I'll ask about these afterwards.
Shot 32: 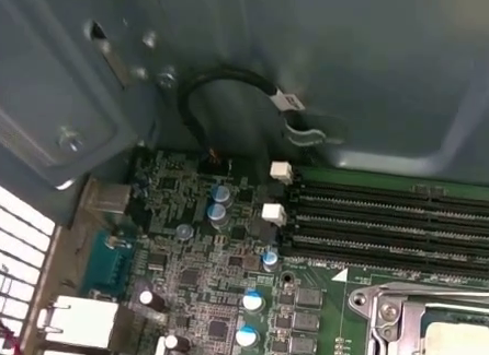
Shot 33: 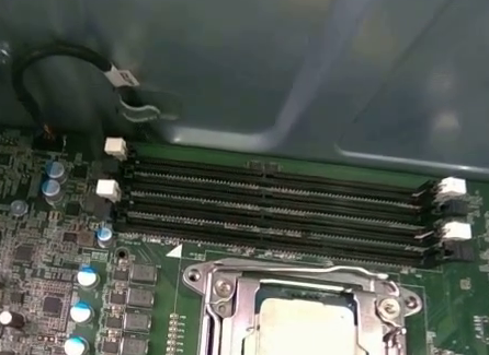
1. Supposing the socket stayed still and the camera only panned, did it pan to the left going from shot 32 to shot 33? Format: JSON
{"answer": "no"}
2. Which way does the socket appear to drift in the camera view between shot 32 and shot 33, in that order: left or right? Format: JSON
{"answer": "left"}
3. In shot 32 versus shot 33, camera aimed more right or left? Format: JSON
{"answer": "left"}
